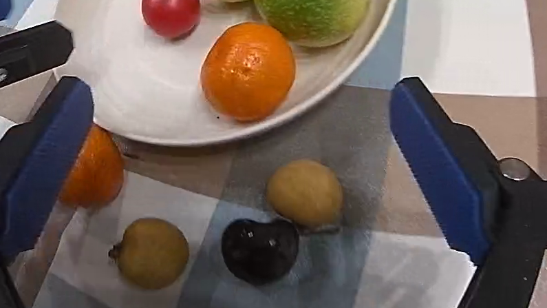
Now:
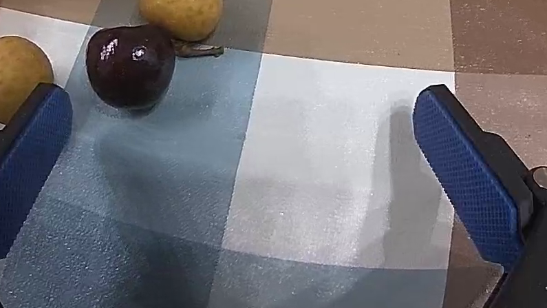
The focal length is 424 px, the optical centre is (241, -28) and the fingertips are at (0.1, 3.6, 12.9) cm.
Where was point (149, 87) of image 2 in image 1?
[277, 267]
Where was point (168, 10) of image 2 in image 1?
[295, 210]
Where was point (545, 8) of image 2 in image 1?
out of view
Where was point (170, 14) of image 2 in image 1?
[297, 213]
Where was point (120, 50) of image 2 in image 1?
[253, 241]
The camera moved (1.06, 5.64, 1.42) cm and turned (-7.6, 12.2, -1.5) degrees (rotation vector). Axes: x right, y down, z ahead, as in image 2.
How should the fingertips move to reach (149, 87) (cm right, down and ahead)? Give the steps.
In image 1: (277, 267)
Lens distortion: too large to triangulate
Depth ~ 12.3 cm
Right of the camera ~ -2.8 cm
Down from the camera ~ 3.5 cm
From the fingertips = (right, down, depth) - fingertips = (-2.8, 3.5, 12.3) - (0.1, 3.6, 12.9) = (-2.9, -0.1, -0.6) cm
Between the fingers? maybe
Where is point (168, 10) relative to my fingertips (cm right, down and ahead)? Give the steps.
In image 1: (295, 210)
Lens distortion: too large to triangulate
Depth ~ 13.5 cm
Right of the camera = (x - centre x) * depth / focal length = (168 - 241) * 13.5 / 424 = -2.3 cm
Down from the camera = (y - centre y) * depth / focal length = (10 - (-28)) * 13.5 / 424 = 1.2 cm
From the fingertips = (right, down, depth) - fingertips = (-2.3, 1.2, 13.5) - (0.1, 3.6, 12.9) = (-2.4, -2.4, 0.6) cm
Between the fingers? no
